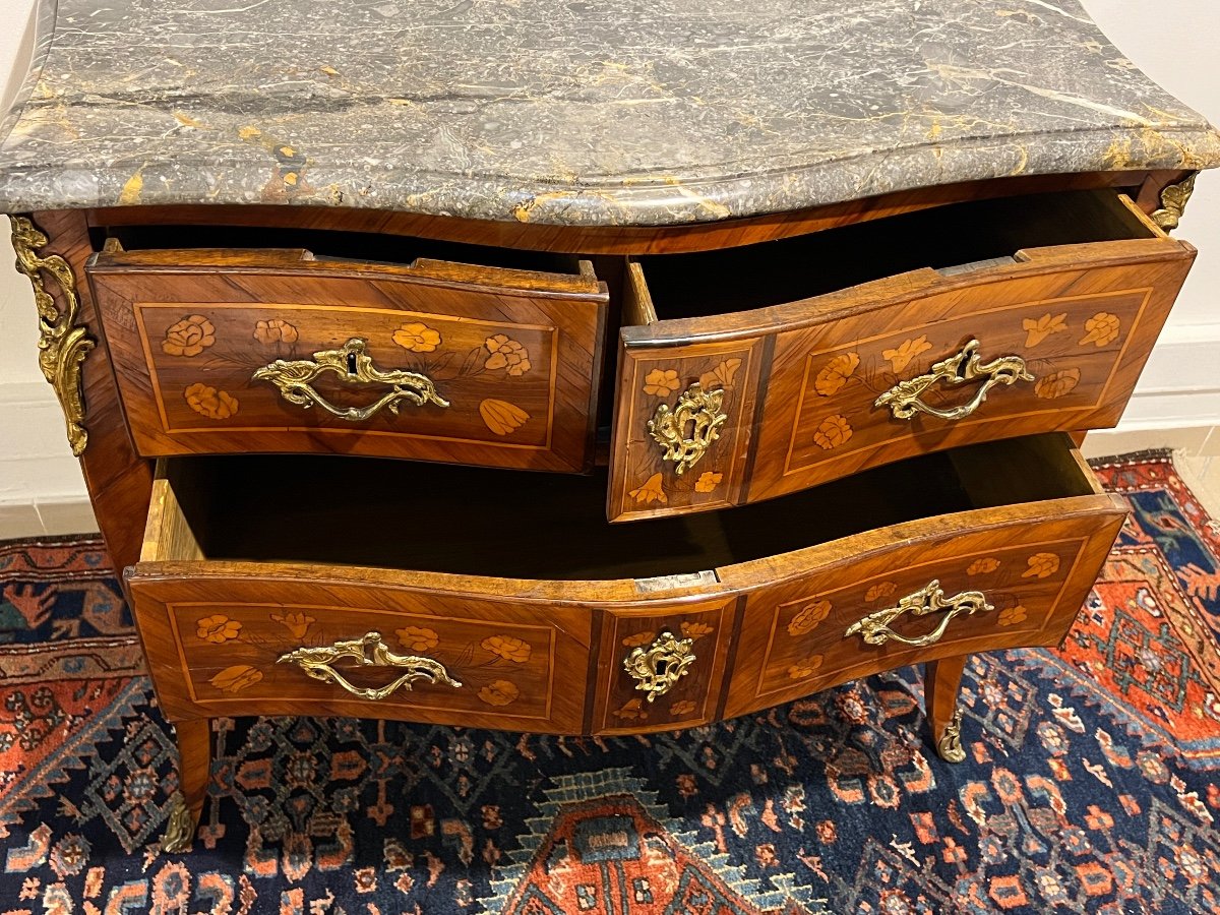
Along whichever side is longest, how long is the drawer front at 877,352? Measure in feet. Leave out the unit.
1.5
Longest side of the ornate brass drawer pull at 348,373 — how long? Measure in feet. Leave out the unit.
0.5
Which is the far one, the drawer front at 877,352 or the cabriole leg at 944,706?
cabriole leg
